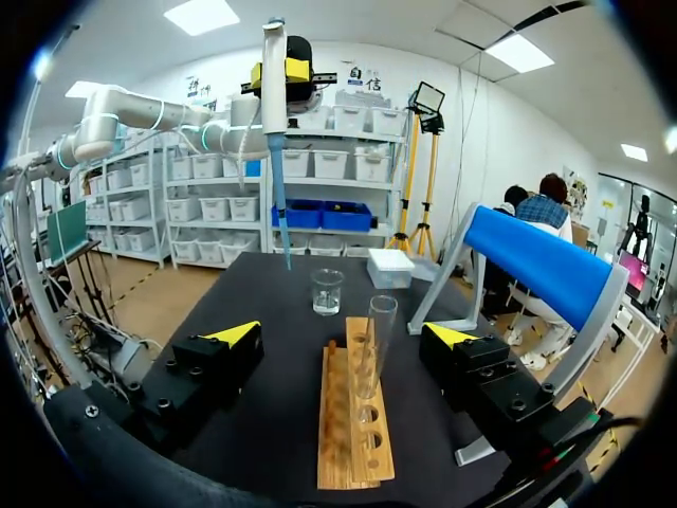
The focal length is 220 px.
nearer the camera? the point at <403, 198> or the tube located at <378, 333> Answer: The tube located at <378, 333> is closer to the camera.
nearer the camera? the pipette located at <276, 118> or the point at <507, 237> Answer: The pipette located at <276, 118> is closer to the camera.
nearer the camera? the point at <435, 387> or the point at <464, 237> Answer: The point at <435, 387> is closer to the camera.
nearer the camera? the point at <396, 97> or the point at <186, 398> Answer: The point at <186, 398> is closer to the camera.
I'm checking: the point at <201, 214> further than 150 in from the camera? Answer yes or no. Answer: No
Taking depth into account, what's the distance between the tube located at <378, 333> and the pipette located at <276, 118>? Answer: That's roughly 8.2 in.
